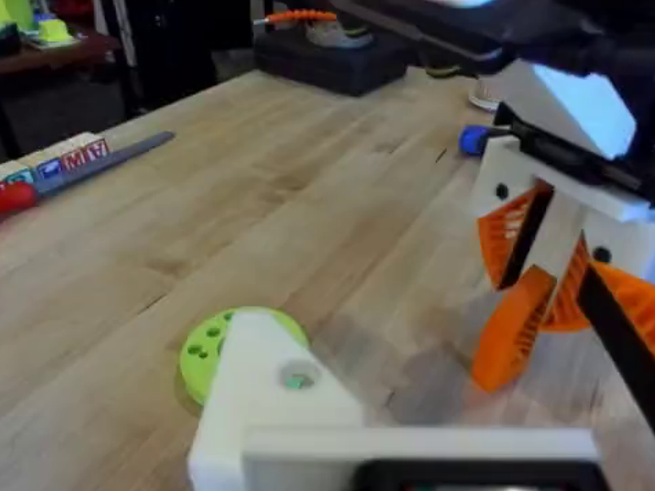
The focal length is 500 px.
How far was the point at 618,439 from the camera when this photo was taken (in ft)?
1.045

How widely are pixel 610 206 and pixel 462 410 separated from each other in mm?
174

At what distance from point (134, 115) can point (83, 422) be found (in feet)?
8.396

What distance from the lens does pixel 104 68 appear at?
3217 mm

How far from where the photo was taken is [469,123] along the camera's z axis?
29.64 inches

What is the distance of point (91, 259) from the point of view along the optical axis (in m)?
0.473

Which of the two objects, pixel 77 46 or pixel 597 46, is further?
pixel 77 46

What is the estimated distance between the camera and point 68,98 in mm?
2986

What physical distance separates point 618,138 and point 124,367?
1.124 feet

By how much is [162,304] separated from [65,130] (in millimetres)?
2582

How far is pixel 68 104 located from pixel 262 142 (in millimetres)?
2713

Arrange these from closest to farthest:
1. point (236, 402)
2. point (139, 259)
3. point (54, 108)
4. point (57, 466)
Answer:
1. point (236, 402)
2. point (57, 466)
3. point (139, 259)
4. point (54, 108)

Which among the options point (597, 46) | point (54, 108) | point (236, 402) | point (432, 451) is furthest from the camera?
point (54, 108)

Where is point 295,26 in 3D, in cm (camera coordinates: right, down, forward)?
(-5.6, -39.4, 91.4)

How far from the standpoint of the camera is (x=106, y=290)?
43.9 cm

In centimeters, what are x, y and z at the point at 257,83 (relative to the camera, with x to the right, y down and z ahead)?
(-12.0, -27.9, 87.6)

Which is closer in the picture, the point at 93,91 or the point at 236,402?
the point at 236,402

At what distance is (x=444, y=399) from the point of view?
1.132 ft

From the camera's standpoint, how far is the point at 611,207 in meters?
0.231

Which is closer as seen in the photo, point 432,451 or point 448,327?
point 432,451

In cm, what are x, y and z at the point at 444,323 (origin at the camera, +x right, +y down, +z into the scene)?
(9.6, 6.4, 40.6)

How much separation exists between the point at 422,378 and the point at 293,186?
30.1 centimetres

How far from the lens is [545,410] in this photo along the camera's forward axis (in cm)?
33.7
